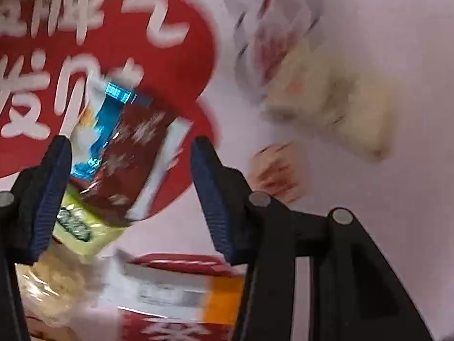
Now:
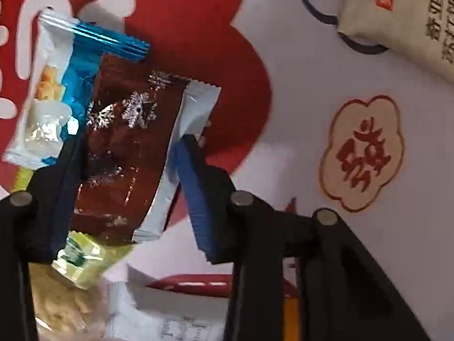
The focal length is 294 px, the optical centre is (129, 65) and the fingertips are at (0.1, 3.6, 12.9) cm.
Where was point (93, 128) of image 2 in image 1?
[113, 141]
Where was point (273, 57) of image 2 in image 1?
[223, 116]
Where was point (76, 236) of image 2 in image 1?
[88, 219]
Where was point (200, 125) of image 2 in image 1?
[175, 151]
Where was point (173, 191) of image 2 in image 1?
[156, 189]
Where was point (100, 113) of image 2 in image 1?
[118, 133]
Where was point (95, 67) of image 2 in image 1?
[120, 108]
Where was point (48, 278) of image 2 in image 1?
[53, 257]
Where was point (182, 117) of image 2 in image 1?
[166, 145]
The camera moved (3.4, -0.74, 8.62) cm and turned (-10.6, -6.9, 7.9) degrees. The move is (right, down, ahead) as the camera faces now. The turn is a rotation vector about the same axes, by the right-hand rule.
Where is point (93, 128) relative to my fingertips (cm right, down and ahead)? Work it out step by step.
In image 1: (113, 141)
Lens distortion: small
With the camera's turn undone = (113, 141) rotated by (10.6, 6.9, -7.9) degrees = (155, 84)
Shift in x = 155 - 93 = 62 px
Pixels from centre = 155 - 129 = 26 px
Depth = (focal length * move right - pixels from centre * move ahead) / shift = (294 * 3.4 - 26 * 8.62) / 62 = (999.6 - 224.12) / 62 = 775.48 / 62 = 12.5 cm
Right of the camera = (x - centre x) * depth / focal length = (93 - 129) * 12.5 / 294 = -1.5 cm
Down from the camera = (y - centre y) * depth / focal length = (128 - 65) * 12.5 / 294 = 2.7 cm
Offset = (right, down, depth) - fingertips = (-1.5, 2.7, 12.5) - (0.1, 3.6, 12.9) = (-1.6, -0.9, -0.4) cm
Between the fingers? yes
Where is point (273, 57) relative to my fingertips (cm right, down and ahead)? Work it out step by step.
In image 1: (223, 116)
Lens distortion: too large to triangulate
Depth by eye: about 11.9 cm
Right of the camera: about 6.3 cm
Down from the camera: about -0.3 cm
Offset = (right, down, depth) - fingertips = (6.3, -0.3, 11.9) - (0.1, 3.6, 12.9) = (6.2, -3.9, -1.0) cm
Between the fingers? no
